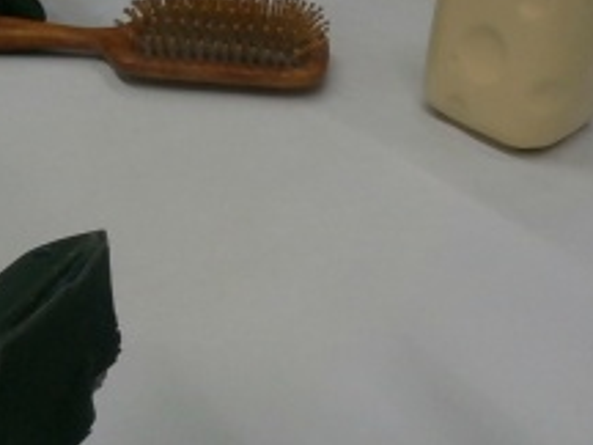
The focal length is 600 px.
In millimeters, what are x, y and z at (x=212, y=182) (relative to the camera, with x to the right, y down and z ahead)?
(-39, -18, 279)

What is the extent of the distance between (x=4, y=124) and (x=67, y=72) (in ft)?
0.21

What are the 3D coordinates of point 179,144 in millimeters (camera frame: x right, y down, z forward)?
(-59, -40, 305)

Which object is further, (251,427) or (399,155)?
(399,155)

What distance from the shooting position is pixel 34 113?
320 millimetres

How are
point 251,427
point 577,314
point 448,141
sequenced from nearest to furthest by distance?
1. point 251,427
2. point 577,314
3. point 448,141

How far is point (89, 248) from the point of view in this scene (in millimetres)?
86

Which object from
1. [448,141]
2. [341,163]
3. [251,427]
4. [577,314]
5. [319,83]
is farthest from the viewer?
[319,83]

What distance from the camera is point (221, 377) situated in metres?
0.19

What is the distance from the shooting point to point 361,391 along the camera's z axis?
0.19 meters

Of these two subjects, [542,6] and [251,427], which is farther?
[542,6]

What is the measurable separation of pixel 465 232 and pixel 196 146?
0.452 feet

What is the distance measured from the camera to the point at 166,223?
0.25 m

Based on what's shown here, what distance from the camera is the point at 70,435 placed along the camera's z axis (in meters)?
0.08

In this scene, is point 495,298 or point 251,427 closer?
point 251,427

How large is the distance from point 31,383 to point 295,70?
0.969ft

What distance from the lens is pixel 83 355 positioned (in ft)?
0.27

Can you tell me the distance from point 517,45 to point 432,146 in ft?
0.21

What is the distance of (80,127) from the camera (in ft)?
1.03

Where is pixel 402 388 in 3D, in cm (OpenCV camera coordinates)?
(3.5, 5.4, 19.4)

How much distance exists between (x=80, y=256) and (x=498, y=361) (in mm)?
163

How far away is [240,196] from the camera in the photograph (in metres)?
0.27

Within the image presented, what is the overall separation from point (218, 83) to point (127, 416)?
226 mm
